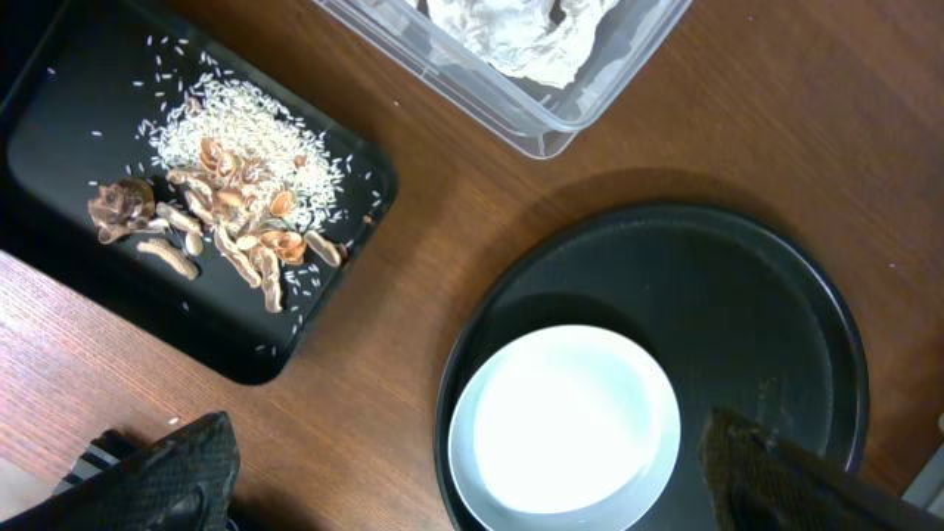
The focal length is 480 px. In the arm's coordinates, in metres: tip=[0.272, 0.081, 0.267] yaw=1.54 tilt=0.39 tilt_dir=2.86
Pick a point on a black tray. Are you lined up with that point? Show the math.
Black tray: pixel (670, 273)
Where the gripper would land: (435, 280)
Offset right in the image ≈ 0.190 m
Offset up in the image ≈ 0.006 m
Image right, in the arm's axes = (cos(yaw), sin(yaw)) = (cos(1.54), sin(1.54)) = (0.031, 1.000)
Image up, in the arm's axes = (-sin(yaw), cos(yaw)) = (-1.000, 0.031)
Move = offset right × image right + offset up × image up = 0.190 × (0.031, 1.000) + 0.006 × (-1.000, 0.031) = (0.000, 0.190) m
Target = tip + move = (0.272, 0.081) + (0.000, 0.190) = (0.272, 0.271) m
Length of the move = √(0.000² + 0.190²) = 0.190 m
Lined up (within 0.02 m)? 0.190 ≥ 0.02, so no
